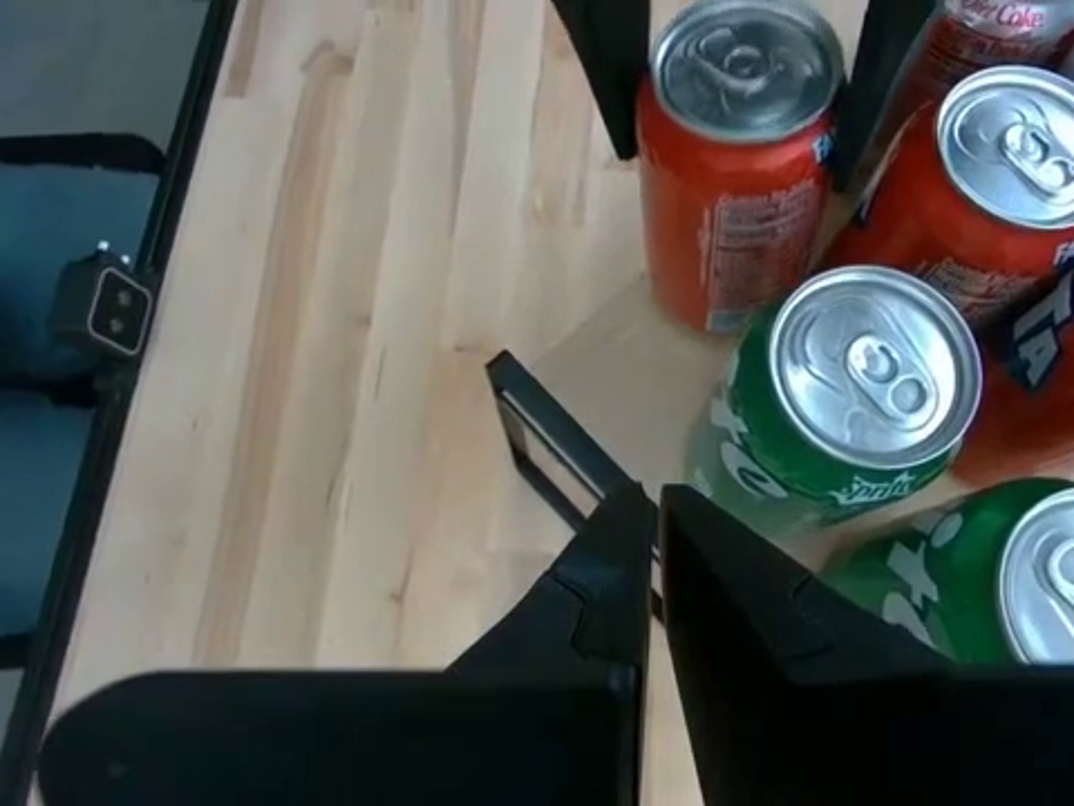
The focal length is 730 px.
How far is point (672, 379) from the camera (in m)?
0.31
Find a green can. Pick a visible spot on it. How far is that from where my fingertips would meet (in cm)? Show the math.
Where the fingertips would meet: pixel (671, 521), depth ≈ 10.9 cm
Green can: pixel (840, 410), depth ≈ 18.2 cm
Forward = object depth - fingertip depth = 18.2 - 10.9 = 7.3 cm
Right of the fingertips ≈ 4.9 cm
Down from the fingertips ≈ -1.5 cm
Total distance = √(forward² + right² + down²) = √(7.3² + 4.9² + (-1.5)²) = 8.9 cm
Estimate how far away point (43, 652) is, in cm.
40.9
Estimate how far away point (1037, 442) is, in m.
0.24
